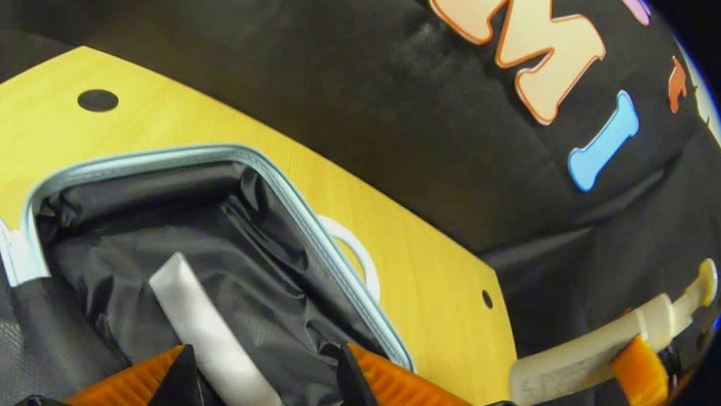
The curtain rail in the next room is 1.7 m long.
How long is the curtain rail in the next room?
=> 1.7 m
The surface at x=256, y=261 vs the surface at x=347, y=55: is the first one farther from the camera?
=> No
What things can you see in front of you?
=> I can see a black-lined open case with a pale blue zipped rim, a whitish strip inside it, a yellow wooden board, a black surface with colourful letters, a cream-coloured object on the right and my orange gripper fingers.
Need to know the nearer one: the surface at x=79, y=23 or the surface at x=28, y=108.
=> The surface at x=28, y=108
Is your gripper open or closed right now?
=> It's open.
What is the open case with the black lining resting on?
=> The open case is on the yellow wooden board.
